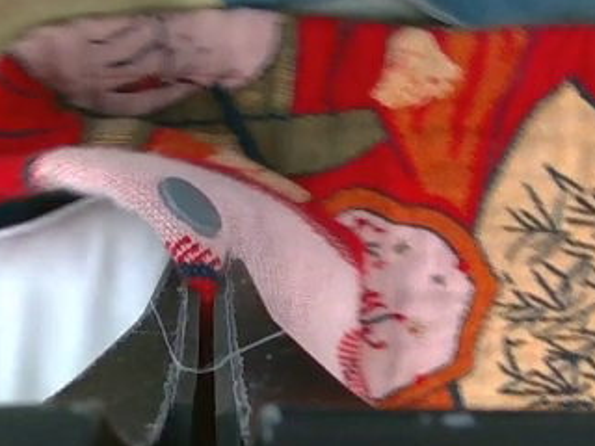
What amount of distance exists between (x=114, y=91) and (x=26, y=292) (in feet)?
0.25

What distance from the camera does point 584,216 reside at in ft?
0.87

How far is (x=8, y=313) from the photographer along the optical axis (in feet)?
0.58

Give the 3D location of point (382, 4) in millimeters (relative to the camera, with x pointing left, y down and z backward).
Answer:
(-27, -70, -231)

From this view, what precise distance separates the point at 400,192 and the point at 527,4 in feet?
0.24

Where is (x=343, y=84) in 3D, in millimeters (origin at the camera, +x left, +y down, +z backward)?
(-15, -46, -242)

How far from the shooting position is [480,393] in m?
0.28

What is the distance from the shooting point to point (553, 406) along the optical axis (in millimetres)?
280

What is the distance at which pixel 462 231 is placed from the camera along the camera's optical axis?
261mm

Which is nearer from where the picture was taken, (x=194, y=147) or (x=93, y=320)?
(x=93, y=320)

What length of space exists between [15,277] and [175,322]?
9.0 centimetres

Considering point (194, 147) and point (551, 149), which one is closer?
point (194, 147)

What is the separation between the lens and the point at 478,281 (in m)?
0.27

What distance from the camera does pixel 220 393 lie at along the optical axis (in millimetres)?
84

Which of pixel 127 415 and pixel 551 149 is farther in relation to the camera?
pixel 551 149

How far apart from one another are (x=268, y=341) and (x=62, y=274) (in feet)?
0.31

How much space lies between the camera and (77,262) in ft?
0.58
